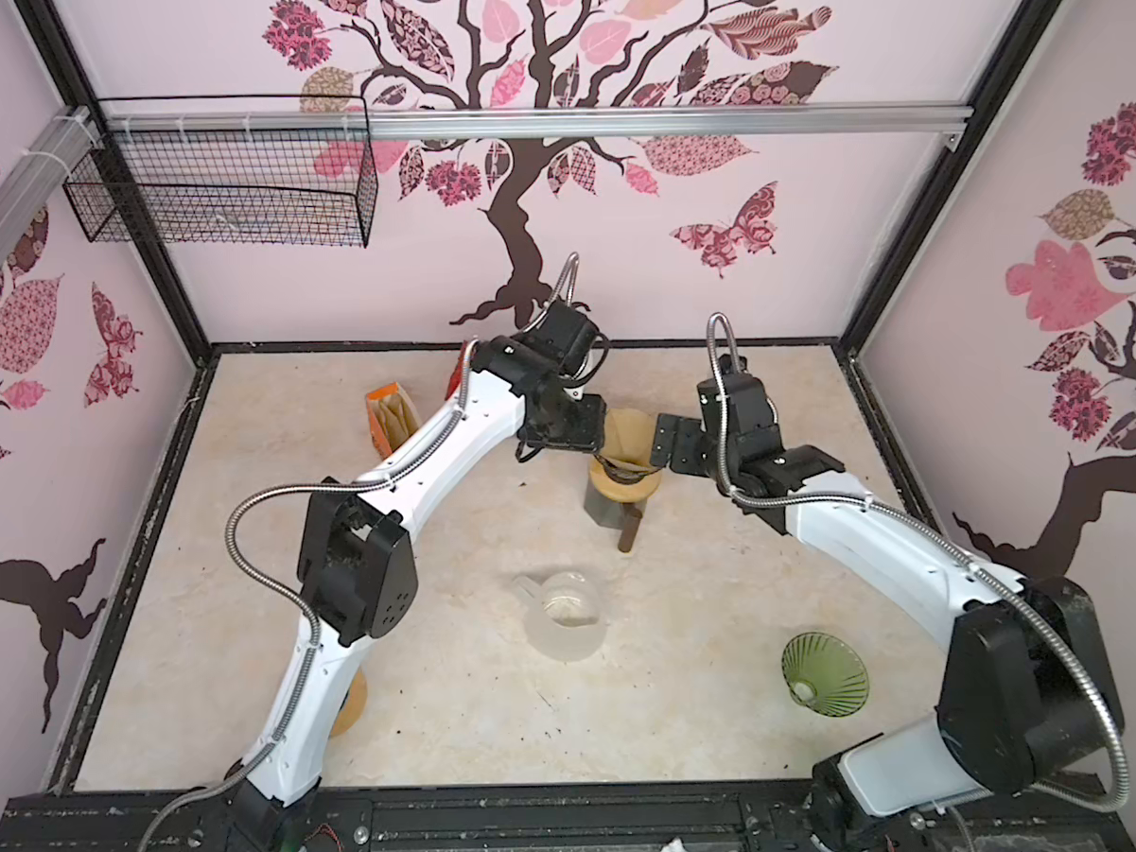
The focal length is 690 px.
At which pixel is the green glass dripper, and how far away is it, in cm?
(823, 673), 84.4 cm
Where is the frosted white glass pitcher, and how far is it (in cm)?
(566, 617), 91.6 cm
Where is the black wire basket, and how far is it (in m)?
(187, 172), 0.963 m
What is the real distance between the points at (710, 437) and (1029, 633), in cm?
32.2
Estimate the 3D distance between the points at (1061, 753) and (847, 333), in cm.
92.7
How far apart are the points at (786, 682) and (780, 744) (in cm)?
9.2
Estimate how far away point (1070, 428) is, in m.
0.817
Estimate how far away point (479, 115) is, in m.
0.949
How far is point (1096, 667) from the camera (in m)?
0.453
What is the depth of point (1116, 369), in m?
0.754
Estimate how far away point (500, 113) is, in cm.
94.7
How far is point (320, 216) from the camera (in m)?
0.864
